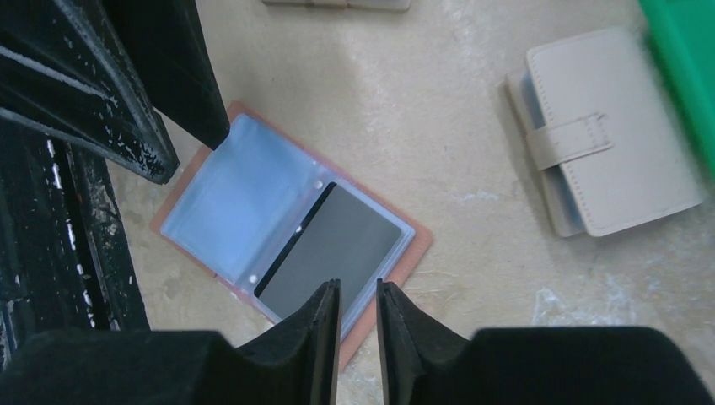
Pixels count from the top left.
Q: So how far is the black card near (337, 245) from the beige wallet near (604, 174)?
A: 14.8 cm
Q: Give your best guess for how wide the beige wallet is.
A: 7.7 cm
Q: What's the camera depth reading for the beige wallet?
A: 18.6 cm
